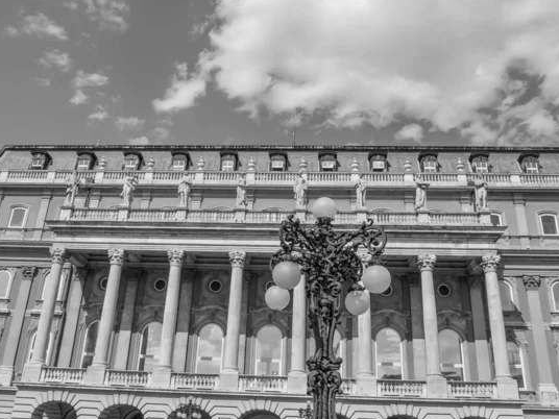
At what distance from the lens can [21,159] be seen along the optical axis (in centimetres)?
4127

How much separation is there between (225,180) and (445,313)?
16.7 meters

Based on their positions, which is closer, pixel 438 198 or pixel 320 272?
pixel 320 272

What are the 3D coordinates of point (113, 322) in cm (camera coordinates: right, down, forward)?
(-970, 659, 3139)

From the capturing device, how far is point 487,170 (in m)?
38.6

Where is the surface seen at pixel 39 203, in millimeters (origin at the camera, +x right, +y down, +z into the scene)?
(-17163, -411, 38366)

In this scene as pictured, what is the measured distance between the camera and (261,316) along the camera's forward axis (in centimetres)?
3330

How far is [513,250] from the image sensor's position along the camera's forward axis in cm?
3388

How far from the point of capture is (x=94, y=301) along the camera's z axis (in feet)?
114

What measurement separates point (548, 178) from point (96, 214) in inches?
1174

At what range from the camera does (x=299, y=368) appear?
95.0ft

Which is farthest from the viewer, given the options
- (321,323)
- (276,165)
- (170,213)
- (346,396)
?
(276,165)

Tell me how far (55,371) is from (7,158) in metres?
19.4

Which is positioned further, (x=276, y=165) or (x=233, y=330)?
(x=276, y=165)

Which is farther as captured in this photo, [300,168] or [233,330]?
[300,168]

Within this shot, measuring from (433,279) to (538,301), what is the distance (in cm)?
671

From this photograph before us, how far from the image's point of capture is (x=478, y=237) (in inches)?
1209

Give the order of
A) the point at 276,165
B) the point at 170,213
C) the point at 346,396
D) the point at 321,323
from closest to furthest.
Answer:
1. the point at 321,323
2. the point at 346,396
3. the point at 170,213
4. the point at 276,165

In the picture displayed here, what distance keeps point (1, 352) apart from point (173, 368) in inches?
459

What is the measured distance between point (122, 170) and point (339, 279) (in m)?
31.0

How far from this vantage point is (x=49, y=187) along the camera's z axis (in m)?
38.6

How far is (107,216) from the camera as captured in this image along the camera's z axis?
33.2m

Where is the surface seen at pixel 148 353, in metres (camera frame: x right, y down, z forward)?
(-8.05, 8.88, 33.13)
